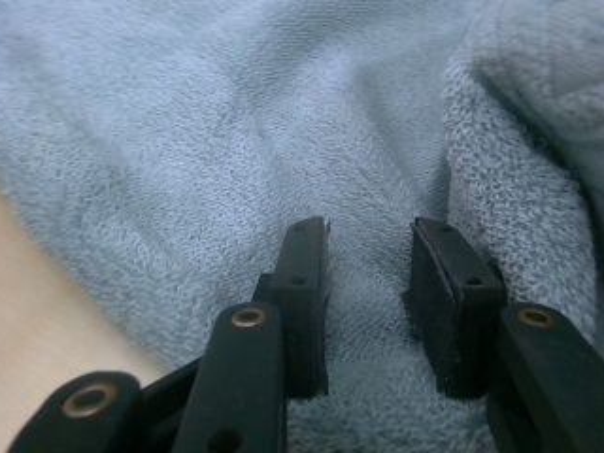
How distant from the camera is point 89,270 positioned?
0.332 feet

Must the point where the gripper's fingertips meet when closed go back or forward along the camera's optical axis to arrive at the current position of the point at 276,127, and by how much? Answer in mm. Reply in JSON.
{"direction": "forward", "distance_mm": 44}

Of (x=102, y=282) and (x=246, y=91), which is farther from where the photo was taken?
(x=246, y=91)

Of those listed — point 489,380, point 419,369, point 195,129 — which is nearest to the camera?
point 489,380

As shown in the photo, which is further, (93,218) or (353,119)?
(353,119)

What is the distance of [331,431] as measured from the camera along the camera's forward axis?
8.9cm

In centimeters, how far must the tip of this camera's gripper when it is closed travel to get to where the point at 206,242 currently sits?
4.3

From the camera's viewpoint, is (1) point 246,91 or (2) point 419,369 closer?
(2) point 419,369

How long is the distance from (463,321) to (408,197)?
2.69 inches

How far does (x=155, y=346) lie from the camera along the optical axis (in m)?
0.10

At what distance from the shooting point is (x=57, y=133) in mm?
130

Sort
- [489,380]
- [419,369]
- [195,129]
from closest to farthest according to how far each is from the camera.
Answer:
[489,380]
[419,369]
[195,129]

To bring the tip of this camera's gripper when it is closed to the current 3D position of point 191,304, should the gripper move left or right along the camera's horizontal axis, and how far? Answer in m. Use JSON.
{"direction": "left", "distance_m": 0.044}

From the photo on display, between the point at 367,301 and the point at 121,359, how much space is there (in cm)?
6.3

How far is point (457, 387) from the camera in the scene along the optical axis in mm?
78

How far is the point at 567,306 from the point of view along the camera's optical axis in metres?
0.08

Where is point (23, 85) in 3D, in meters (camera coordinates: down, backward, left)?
(-0.047, -0.143, 0.093)

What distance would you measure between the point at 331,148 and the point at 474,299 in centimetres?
8.7

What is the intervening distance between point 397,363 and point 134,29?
0.16 metres

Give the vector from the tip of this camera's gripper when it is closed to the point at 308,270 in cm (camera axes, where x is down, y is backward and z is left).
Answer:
(0.1, 3.0, 1.6)

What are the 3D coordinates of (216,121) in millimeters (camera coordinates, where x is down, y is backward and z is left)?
(-37, -147, 30)

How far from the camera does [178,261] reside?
10.7 cm

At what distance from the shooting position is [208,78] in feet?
0.53

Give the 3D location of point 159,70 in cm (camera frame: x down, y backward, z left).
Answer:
(-6.1, -16.3, 5.5)

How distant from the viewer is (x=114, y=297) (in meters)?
0.10

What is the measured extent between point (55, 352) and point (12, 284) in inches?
0.97

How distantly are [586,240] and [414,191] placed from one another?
0.206 feet
